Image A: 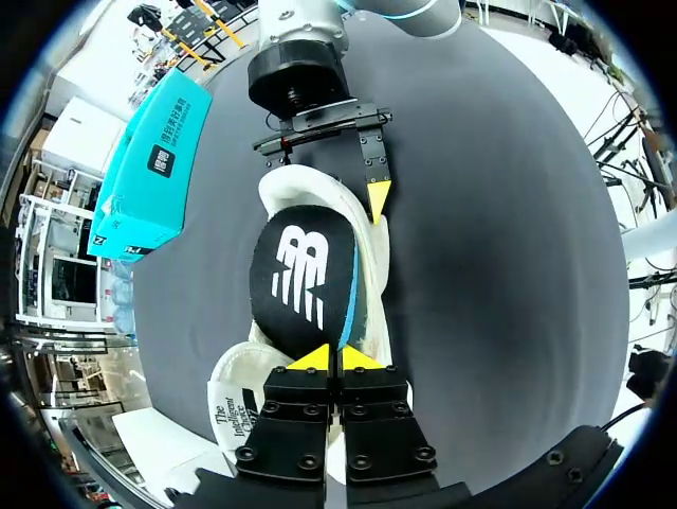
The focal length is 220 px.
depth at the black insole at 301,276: 12 centimeters
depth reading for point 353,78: 26 centimeters
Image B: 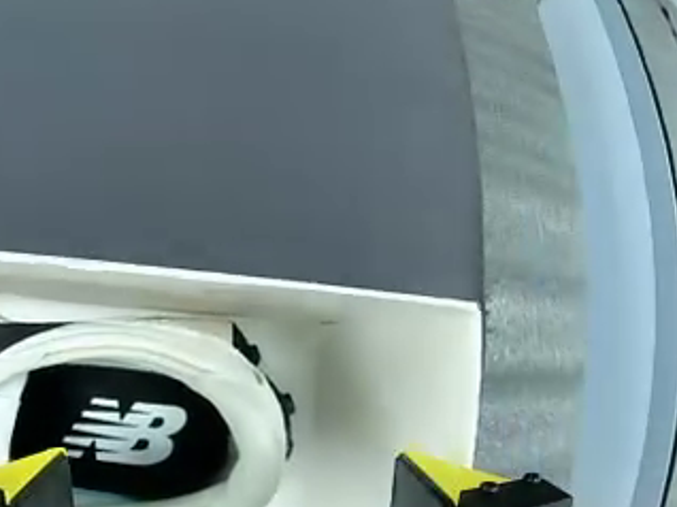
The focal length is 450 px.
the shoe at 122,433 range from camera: 17 centimeters
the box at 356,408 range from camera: 20 centimeters
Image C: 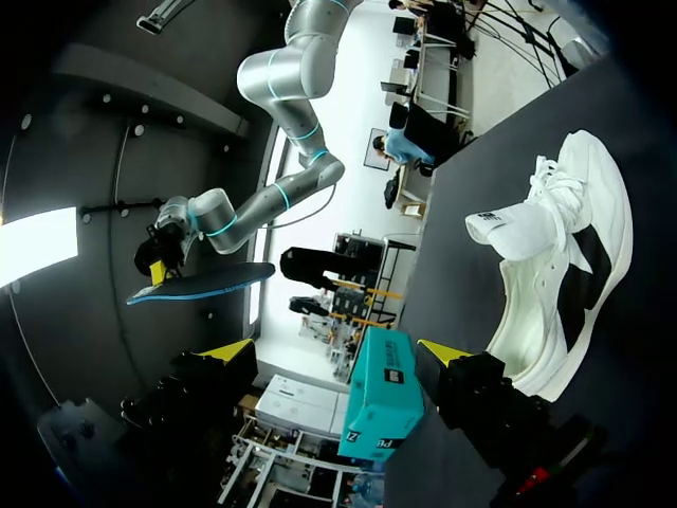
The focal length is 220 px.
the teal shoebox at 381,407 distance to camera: 43 centimeters
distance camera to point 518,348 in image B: 31 centimeters
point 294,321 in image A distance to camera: 12 centimeters
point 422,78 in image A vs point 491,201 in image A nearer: point 491,201 in image A
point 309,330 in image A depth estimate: 12 centimeters
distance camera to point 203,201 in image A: 32 centimeters
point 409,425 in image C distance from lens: 43 centimeters
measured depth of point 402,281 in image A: 20 centimeters
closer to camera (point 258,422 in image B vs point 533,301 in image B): point 258,422 in image B
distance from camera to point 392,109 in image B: 31 centimeters
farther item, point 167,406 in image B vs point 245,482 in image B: point 167,406 in image B
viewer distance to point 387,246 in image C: 279 centimeters
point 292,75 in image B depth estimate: 28 centimeters
